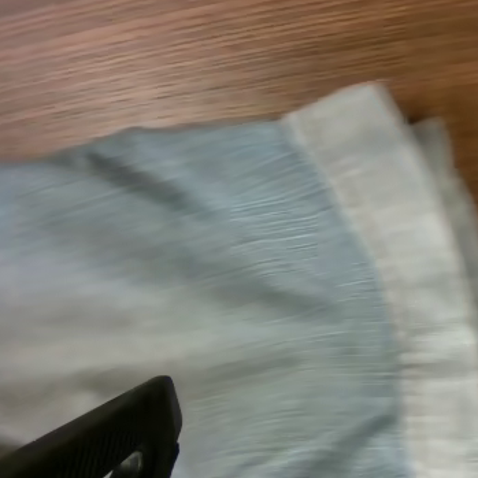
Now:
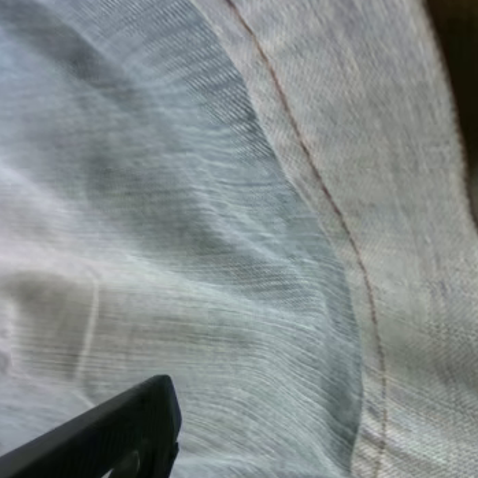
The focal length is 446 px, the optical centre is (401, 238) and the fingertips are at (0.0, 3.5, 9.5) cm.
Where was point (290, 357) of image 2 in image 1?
[331, 357]
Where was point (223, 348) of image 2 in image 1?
[269, 372]
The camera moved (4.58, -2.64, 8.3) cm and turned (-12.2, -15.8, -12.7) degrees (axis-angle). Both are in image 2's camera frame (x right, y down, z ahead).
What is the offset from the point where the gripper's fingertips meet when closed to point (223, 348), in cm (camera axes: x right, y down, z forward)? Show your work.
Same point in image 1: (269, 372)
Lens distortion: small
Corrected for the turn = (269, 372) rotated by (12.2, 15.8, 12.7) degrees = (384, 253)
Disparity in x = 384 - 223 = 161 px
Pixels from centre = 384 - 401 = -17 px
Depth = (focal length * move right - pixels from centre * move ahead) / disparity = (446 * 4.58 - (-17) * 8.3) / 161 = (2042.68 - (-141.1)) / 161 = 2183.78 / 161 = 13.6 cm
Right of the camera = (x - centre x) * depth / focal length = (223 - 401) * 13.6 / 446 = -5.4 cm
Down from the camera = (y - centre y) * depth / focal length = (348 - 238) * 13.6 / 446 = 3.4 cm
From the fingertips = (right, down, depth) - fingertips = (-5.4, 3.4, 13.6) - (0.0, 3.5, 9.5) = (-5.4, -0.1, 4.1) cm
Between the fingers? no
